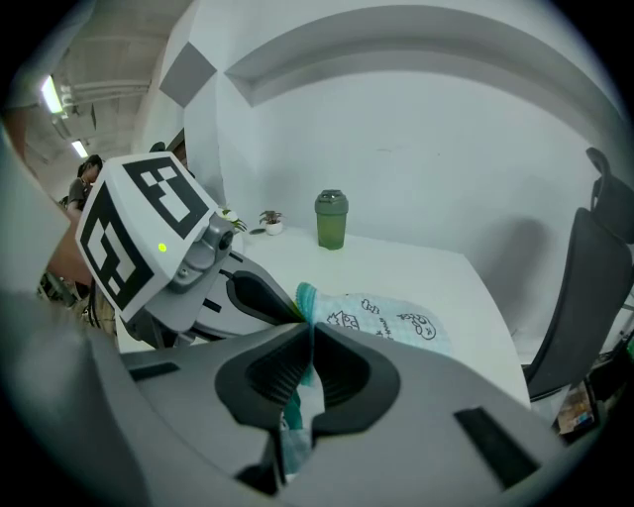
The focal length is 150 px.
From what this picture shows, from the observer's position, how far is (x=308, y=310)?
0.394 ft

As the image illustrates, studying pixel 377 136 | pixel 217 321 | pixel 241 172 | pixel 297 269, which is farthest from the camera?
pixel 241 172

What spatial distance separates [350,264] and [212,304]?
0.962 ft

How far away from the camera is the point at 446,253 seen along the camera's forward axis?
1.200 ft

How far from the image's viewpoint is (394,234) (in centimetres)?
51.0

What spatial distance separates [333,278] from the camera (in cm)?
29.7

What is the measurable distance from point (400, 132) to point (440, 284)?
453 mm

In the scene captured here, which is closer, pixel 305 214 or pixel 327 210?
pixel 327 210

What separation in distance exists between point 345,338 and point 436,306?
0.236m

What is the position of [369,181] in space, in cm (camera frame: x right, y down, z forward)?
(18.1, -23.4, 47.7)

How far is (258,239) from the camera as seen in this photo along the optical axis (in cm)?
49.0

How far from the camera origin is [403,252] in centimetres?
38.7

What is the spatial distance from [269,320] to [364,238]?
1.388 ft

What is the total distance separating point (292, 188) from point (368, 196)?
12.60 inches

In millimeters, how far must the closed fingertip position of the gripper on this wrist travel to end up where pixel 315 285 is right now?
173

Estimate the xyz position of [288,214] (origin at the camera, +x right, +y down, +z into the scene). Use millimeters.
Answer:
(-131, -165, 688)

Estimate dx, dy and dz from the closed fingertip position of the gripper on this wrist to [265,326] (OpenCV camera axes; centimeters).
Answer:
(-3.4, 0.9, 0.3)

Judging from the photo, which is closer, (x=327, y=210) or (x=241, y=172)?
(x=327, y=210)

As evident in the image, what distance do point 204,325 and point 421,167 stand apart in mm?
590

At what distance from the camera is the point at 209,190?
0.602 meters

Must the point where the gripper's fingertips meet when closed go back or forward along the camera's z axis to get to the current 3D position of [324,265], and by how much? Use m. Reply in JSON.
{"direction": "forward", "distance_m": 0.232}

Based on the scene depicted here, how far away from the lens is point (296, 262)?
0.354m

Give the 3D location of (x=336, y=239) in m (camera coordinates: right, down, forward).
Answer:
(0.052, -0.027, 0.393)

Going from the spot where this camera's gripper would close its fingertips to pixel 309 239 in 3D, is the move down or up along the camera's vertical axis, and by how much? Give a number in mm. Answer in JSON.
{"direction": "up", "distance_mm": 86}

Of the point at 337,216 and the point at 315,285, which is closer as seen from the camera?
the point at 315,285

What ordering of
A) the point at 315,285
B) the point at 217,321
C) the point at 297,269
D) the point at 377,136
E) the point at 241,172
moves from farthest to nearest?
the point at 241,172, the point at 377,136, the point at 297,269, the point at 315,285, the point at 217,321

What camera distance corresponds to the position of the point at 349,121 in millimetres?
410
